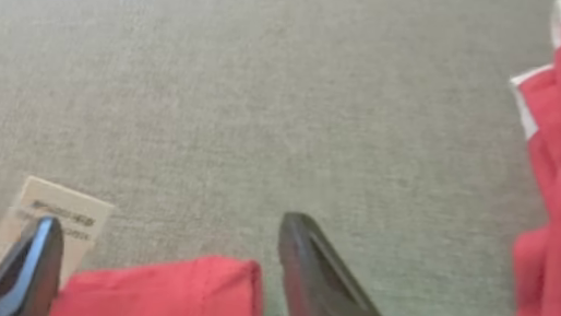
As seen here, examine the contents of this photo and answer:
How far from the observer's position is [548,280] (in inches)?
5.62

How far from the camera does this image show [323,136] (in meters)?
0.200

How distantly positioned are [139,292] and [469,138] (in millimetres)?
124

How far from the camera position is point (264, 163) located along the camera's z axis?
189 mm

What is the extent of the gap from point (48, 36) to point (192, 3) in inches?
2.85

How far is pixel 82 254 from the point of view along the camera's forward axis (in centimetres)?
15.2

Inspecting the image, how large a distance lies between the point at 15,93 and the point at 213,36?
90 mm

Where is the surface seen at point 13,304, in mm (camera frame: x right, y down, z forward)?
(-41, 23, 77)

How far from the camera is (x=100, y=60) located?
0.229 m

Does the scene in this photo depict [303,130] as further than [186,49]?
No

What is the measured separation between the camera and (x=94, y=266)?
0.157 m

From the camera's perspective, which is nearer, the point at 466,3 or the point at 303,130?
the point at 303,130

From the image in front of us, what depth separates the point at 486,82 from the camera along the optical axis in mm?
223

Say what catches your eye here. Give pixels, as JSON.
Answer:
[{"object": "care label", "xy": [58, 197]}]

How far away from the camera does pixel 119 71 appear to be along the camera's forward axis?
8.81 inches

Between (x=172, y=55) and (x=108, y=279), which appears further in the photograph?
(x=172, y=55)

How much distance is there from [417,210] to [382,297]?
0.034 meters

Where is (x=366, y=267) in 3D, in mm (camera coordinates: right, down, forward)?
(24, 32, 164)
